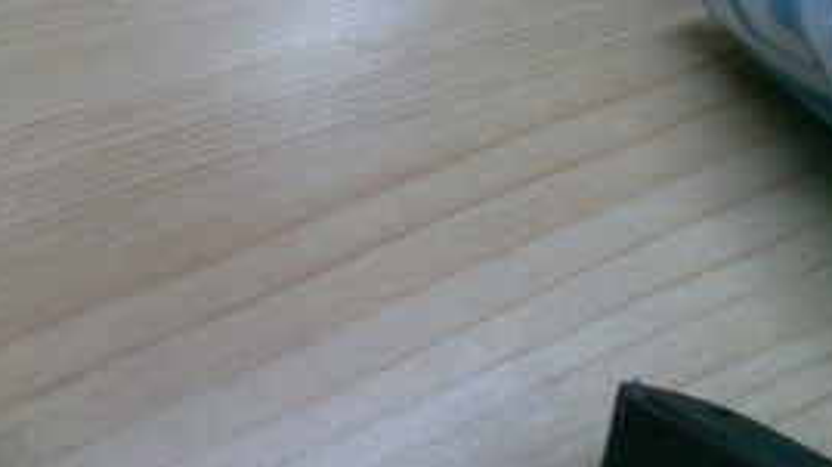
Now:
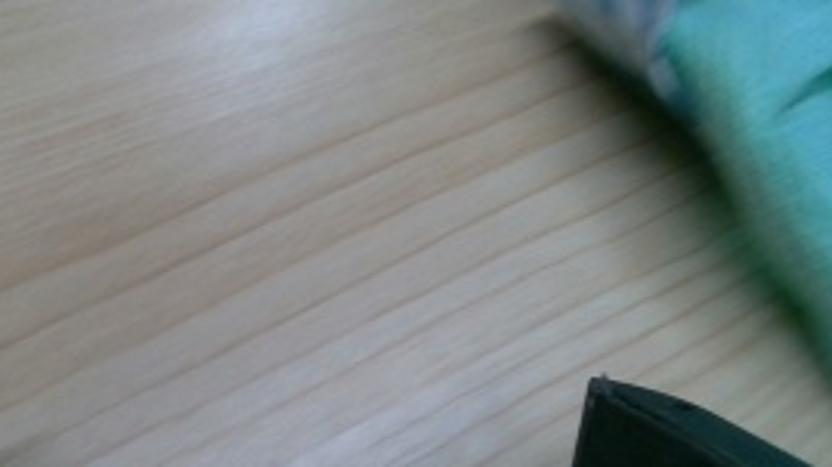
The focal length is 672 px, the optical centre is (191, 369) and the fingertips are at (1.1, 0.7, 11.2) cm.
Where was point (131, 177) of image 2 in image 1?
[221, 191]
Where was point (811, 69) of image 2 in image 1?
out of view
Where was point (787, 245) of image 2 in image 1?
out of view
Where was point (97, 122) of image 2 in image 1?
[186, 127]
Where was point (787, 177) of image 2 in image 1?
out of view
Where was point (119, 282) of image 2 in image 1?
[203, 310]
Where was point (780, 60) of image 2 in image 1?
out of view
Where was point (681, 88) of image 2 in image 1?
out of view
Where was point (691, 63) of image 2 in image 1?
out of view
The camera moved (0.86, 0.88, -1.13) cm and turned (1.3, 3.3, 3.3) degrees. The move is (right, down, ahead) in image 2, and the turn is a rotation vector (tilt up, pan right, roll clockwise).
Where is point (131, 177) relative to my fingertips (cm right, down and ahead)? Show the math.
Same point in image 1: (221, 191)
Lens distortion: small
Corrected for the turn = (221, 191) rotated by (-1.3, -3.3, -3.3) degrees = (172, 207)
Shift in x = 172 − 131 = 41 px
Pixels from centre = 172 − 191 = -19 px
Depth = (focal length × move right − pixels from centre × move ahead) / shift = (672 × 0.86 − (-19) × (-1.13)) / 41 = (577.92 − 21.47) / 41 = 556.45 / 41 = 13.6 cm
Right of the camera = (x − centre x) × depth / focal length = (131 − 191) × 13.6 / 672 = -1.2 cm
Down from the camera = (y − centre y) × depth / focal length = (177 − 369) × 13.6 / 672 = -3.9 cm
Offset = (right, down, depth) − fingertips = (-1.2, -3.9, 13.6) − (1.1, 0.7, 11.2) = (-2.3, -4.6, 2.4) cm
Is that point where the fingertips would close? no
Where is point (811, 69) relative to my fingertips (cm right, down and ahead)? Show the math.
Same point in image 1: out of view, so can't triangulate
Estimated depth ≈ 12.7 cm
Right of the camera = (x − centre x) × depth / focal length = (811 − 191) × 12.7 / 672 = 11.7 cm
Down from the camera = (y − centre y) × depth / focal length = (69 − 369) × 12.7 / 672 = -5.7 cm
Offset = (right, down, depth) − fingertips = (11.7, -5.7, 12.7) − (1.1, 0.7, 11.2) = (10.6, -6.4, 1.5) cm
Is that point where the fingertips would close? no
